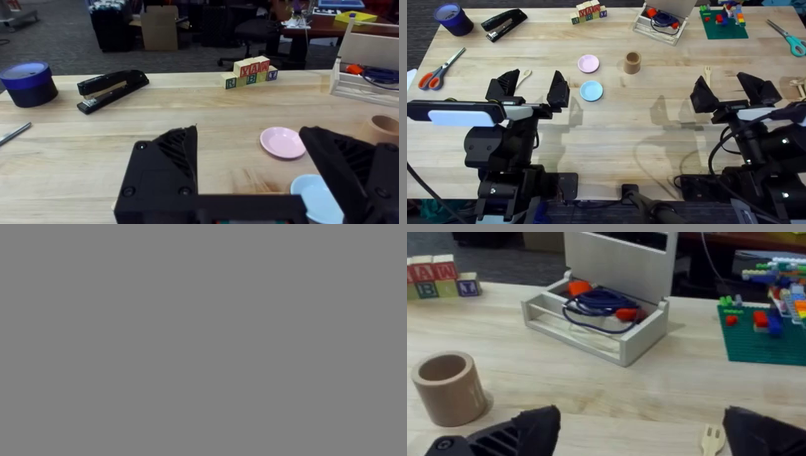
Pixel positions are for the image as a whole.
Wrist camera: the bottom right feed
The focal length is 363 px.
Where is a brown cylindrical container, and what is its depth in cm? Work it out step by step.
Position in the image: (449, 389)
Opposite edges: (435, 354), (467, 423)
Apparent size = √((467 − 435)² + (423 − 354)²) = 76 px
True size ≈ 8.0 cm
Distance from the camera = focal length × true size ÷ apparent size = 363 × 8.0 ÷ 76 = 38.2 cm
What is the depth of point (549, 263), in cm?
290.4
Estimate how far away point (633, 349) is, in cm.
47.6
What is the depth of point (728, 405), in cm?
42.7
